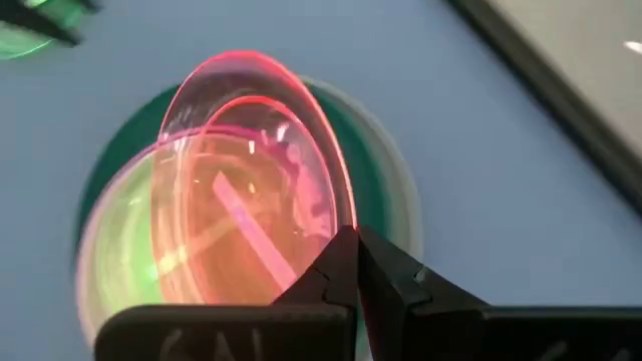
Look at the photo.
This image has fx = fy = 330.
closest between pixel <397, 332> and pixel <597, 79>	pixel <397, 332>
closest between pixel <555, 111> and pixel <327, 269>	pixel <327, 269>
range to pixel <394, 151>	27.0 cm
real distance pixel <555, 111> to pixel <327, 269>	26.5 cm
pixel <439, 131> depth	26.8 cm
pixel <454, 273> depth estimate	24.1 cm
